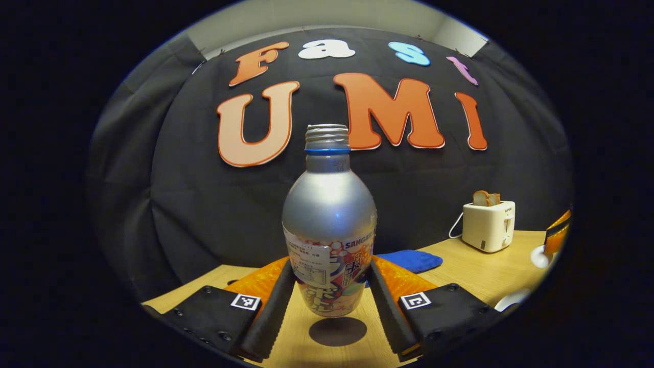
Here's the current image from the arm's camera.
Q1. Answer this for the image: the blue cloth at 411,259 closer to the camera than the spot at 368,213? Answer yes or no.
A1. No.

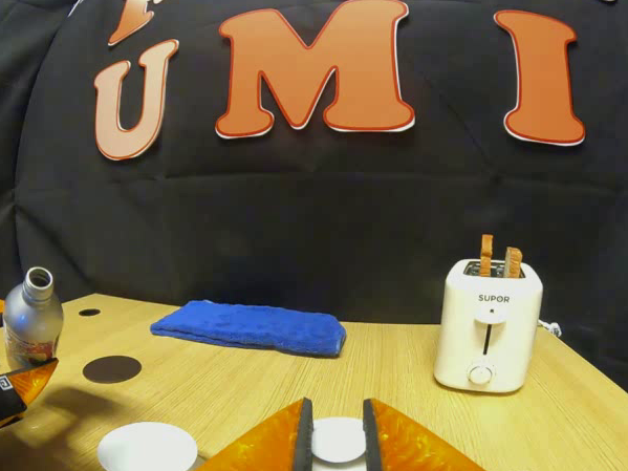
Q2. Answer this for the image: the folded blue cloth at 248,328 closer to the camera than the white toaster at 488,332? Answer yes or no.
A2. No.

